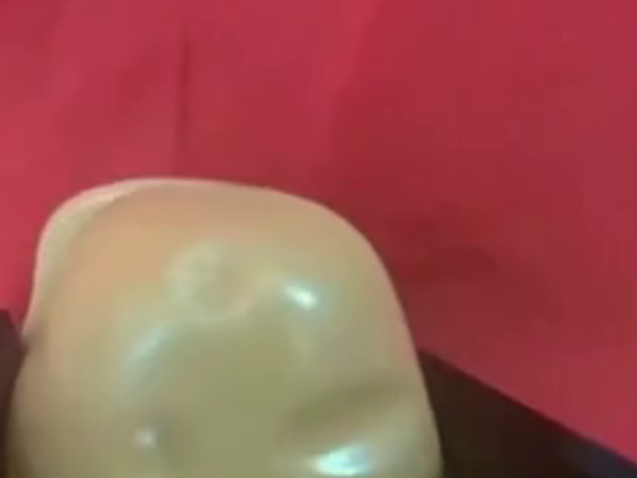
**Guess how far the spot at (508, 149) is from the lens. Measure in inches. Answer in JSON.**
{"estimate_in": 4.2}

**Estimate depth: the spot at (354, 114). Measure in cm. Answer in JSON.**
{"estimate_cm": 10.2}

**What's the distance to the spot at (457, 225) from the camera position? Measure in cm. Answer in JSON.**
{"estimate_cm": 10.8}

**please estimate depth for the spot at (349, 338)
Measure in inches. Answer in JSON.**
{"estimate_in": 2.9}

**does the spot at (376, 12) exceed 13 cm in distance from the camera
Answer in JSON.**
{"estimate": false}

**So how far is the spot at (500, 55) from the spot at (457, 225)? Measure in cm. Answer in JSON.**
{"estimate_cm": 2.0}

